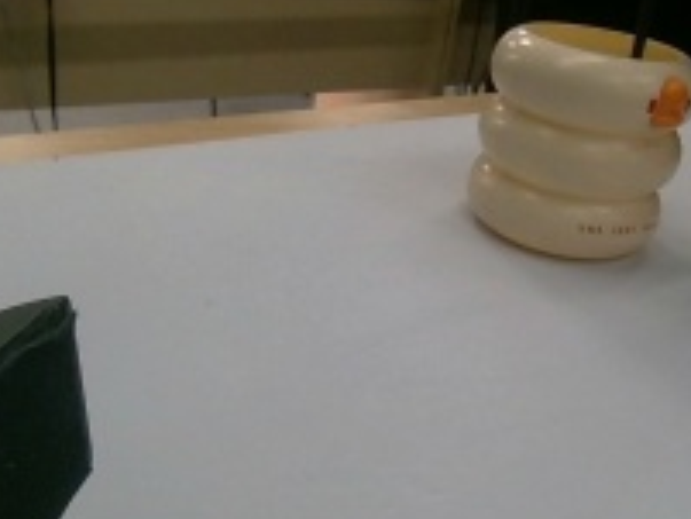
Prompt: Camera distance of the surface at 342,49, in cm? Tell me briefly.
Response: The camera is 184.7 centimetres from the surface at 342,49.

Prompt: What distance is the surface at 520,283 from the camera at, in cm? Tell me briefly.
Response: The depth is 34.8 centimetres.

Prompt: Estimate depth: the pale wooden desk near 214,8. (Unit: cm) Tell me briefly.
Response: 165.4 centimetres.

